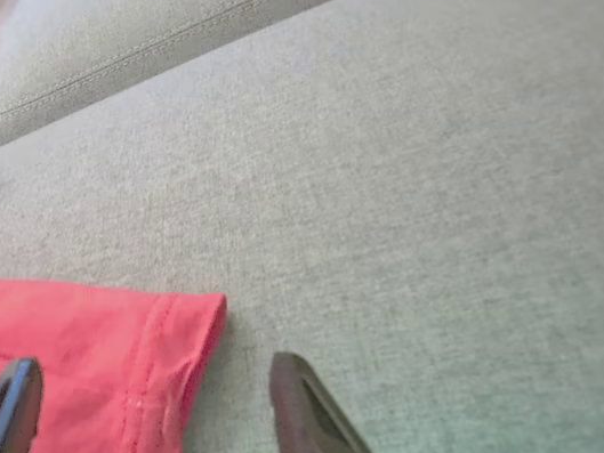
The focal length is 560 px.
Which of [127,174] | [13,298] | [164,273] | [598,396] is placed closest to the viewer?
[598,396]

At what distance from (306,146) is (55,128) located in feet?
0.578

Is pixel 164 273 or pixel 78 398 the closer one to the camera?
pixel 78 398

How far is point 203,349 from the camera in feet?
0.451

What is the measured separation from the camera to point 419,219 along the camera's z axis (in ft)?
0.563

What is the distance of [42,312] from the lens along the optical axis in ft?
0.469

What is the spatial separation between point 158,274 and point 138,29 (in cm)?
34.9

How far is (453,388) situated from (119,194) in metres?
0.147

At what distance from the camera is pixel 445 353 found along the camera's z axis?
0.456 feet

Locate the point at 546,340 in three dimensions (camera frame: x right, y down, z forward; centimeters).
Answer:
(5.2, 2.6, 13.7)

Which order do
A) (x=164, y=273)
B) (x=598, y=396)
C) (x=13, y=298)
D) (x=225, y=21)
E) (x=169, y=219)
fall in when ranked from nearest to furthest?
1. (x=598, y=396)
2. (x=13, y=298)
3. (x=164, y=273)
4. (x=169, y=219)
5. (x=225, y=21)

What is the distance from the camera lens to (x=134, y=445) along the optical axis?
0.404ft

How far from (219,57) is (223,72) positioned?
26 millimetres

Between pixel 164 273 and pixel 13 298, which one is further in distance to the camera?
pixel 164 273

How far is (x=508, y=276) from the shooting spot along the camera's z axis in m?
0.151

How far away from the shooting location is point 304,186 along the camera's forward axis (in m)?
0.195

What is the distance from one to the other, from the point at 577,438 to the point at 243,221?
10.8 cm

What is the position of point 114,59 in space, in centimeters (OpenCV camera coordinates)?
(-15.1, -13.8, 46.6)

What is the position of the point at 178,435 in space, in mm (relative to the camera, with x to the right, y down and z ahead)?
(-28, 49, 126)

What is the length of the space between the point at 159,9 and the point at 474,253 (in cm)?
39.4

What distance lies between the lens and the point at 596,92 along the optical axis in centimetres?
19.5

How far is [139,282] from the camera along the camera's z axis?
0.179m

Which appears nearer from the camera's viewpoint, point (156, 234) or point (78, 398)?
point (78, 398)
